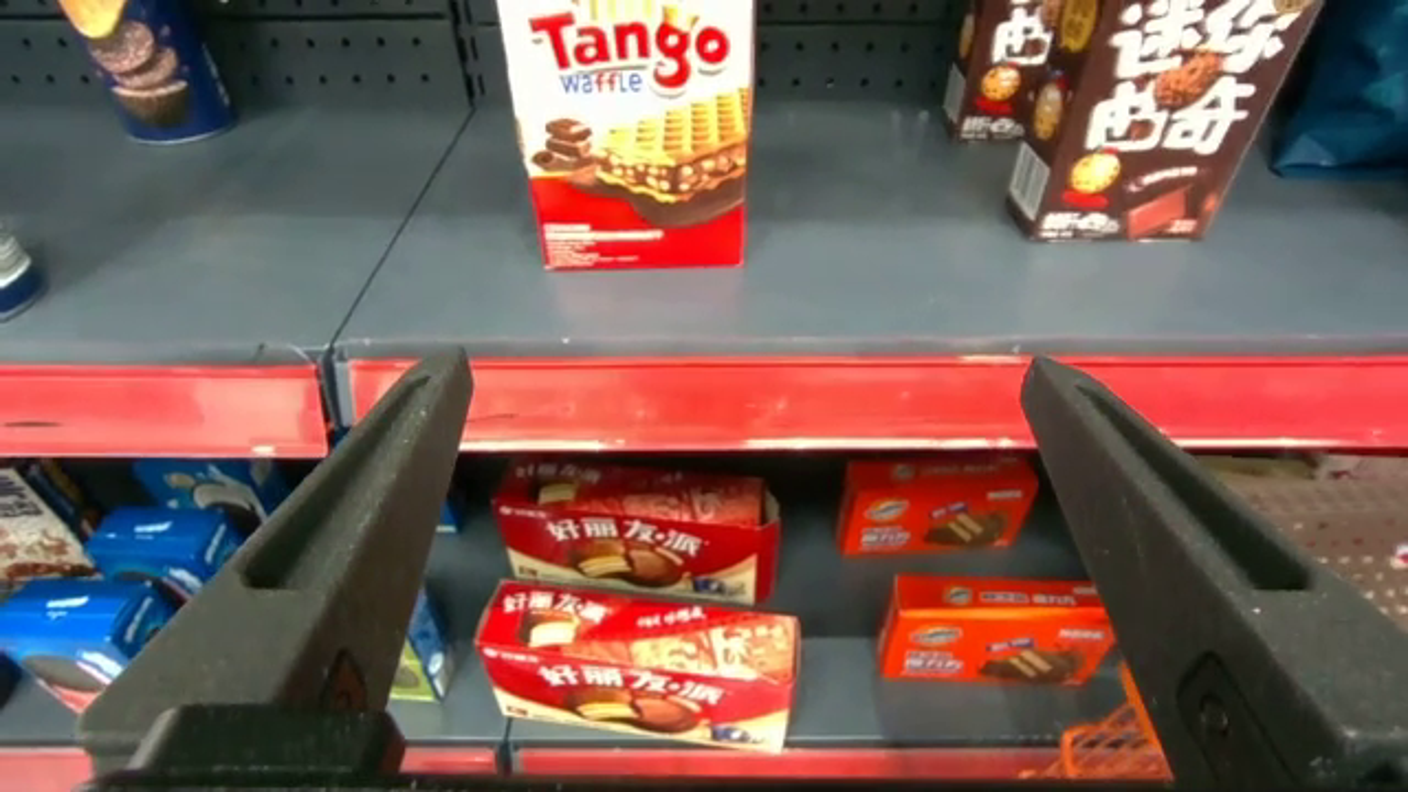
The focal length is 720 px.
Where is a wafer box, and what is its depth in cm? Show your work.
Location: (639, 133)
Edges: (518, 135), (749, 135)
Apparent size = 749 - 518 = 231 px
Physical size ≈ 9.0 cm
Distance = focal length · physical size / apparent size = 720 · 9.0 / 231 = 28.1 cm
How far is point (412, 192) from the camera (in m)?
0.376
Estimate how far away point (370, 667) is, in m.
0.083
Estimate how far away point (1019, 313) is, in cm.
29.7
